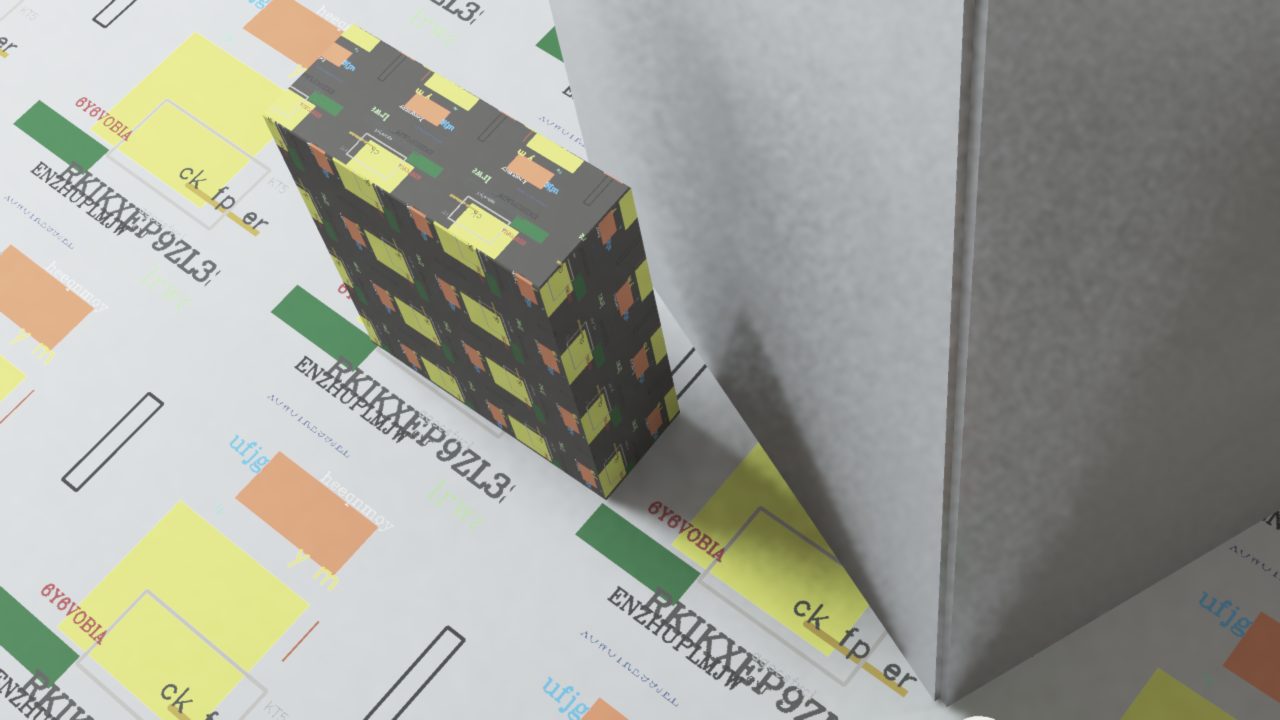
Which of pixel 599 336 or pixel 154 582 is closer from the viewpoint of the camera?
pixel 599 336

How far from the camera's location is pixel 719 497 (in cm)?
101.9

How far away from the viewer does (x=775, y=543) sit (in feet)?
3.287

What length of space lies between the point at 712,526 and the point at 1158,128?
47.3 cm

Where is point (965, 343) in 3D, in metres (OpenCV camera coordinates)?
(0.108, -0.005, 0.635)

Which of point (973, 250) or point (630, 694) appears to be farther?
point (630, 694)

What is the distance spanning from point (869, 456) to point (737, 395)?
208 mm

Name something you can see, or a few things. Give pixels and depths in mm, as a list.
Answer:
- box [483,255]: 850 mm

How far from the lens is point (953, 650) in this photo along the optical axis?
0.882 meters

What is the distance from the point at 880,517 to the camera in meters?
0.858

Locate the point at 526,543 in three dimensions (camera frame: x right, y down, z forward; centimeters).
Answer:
(-6.1, 9.8, 101.9)

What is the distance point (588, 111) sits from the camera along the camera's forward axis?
39.58 inches

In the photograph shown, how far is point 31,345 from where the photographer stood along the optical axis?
112.0 cm

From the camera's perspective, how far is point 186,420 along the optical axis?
1.082 metres

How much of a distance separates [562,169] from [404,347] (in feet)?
0.741

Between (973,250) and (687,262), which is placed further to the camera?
(687,262)

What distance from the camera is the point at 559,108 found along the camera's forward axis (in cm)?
115.9

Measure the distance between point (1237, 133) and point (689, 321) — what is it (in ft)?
1.512
